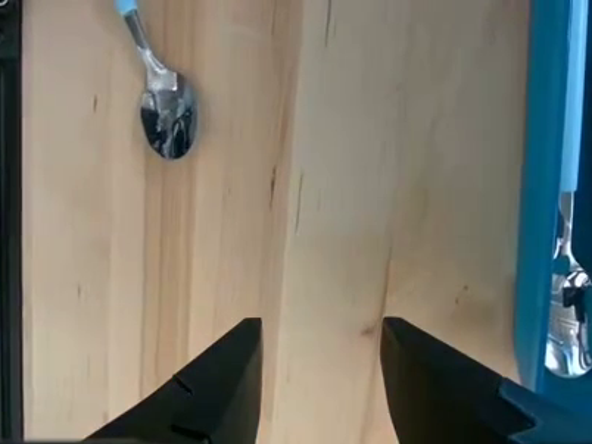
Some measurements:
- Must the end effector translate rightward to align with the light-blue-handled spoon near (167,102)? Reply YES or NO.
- NO
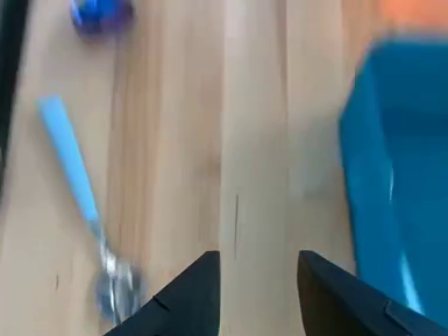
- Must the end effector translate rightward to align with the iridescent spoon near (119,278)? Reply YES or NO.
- NO
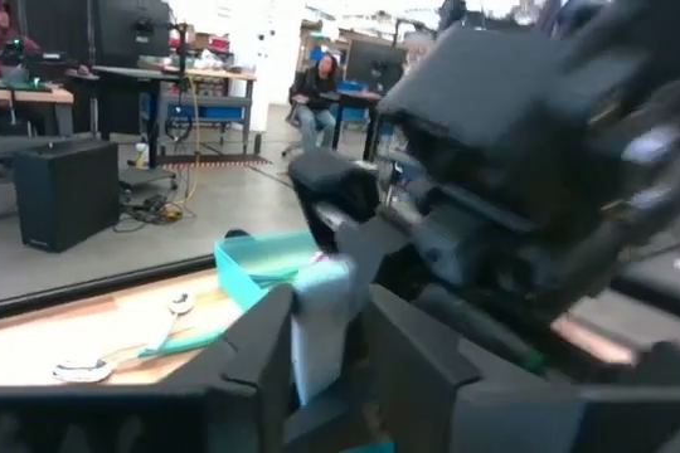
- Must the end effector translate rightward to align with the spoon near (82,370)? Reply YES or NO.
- NO
